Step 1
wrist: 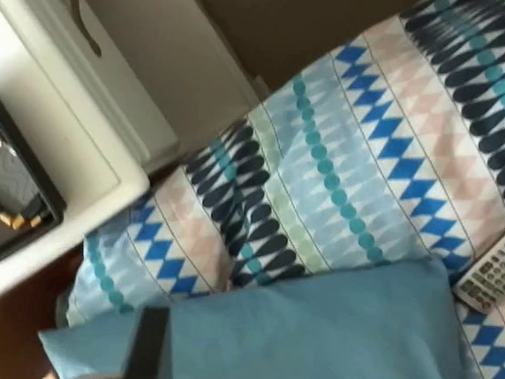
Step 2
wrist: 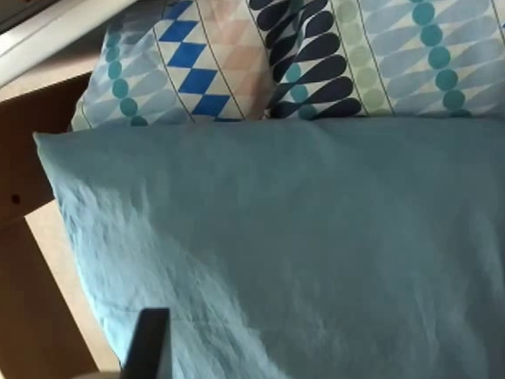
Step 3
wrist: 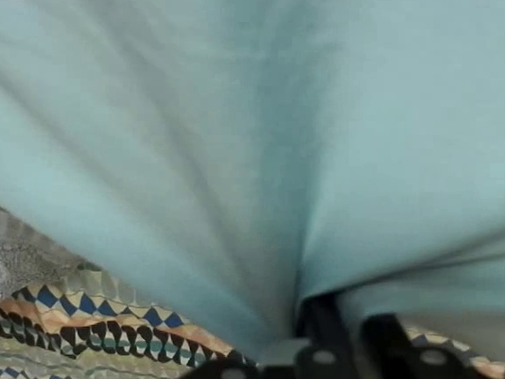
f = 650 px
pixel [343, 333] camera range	14 cm
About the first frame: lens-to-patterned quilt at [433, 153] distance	68 cm
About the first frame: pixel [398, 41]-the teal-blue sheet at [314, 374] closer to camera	the teal-blue sheet at [314, 374]
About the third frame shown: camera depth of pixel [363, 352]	15 cm
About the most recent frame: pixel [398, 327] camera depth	14 cm
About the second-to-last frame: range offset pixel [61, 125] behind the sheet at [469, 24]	37 cm
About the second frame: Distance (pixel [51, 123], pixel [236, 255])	41 cm
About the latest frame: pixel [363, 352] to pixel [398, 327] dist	1 cm
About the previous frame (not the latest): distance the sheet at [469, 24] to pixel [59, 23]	38 cm
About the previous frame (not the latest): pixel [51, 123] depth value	88 cm
